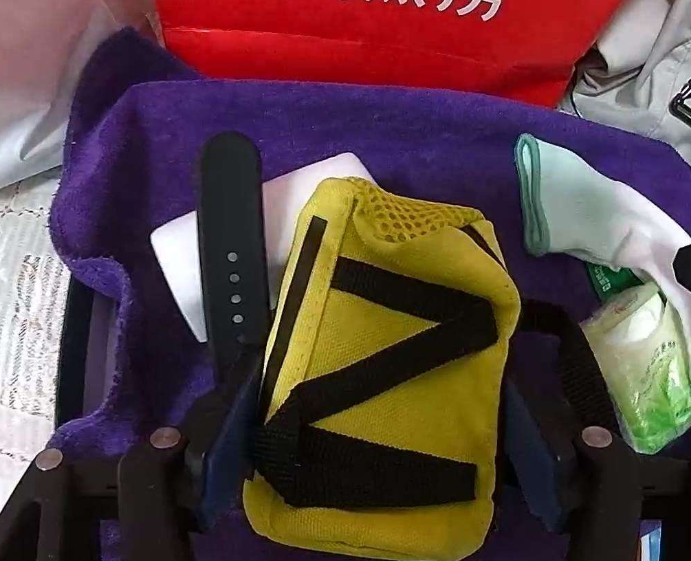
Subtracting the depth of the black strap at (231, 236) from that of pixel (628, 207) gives 5.8 centimetres.
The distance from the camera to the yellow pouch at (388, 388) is 9.7 centimetres.
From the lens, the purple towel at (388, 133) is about 19.9 centimetres away.
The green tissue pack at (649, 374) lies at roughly 15.6 centimetres from the camera.
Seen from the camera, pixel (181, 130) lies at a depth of 17.9 centimetres.
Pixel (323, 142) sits 19.6 centimetres from the camera.
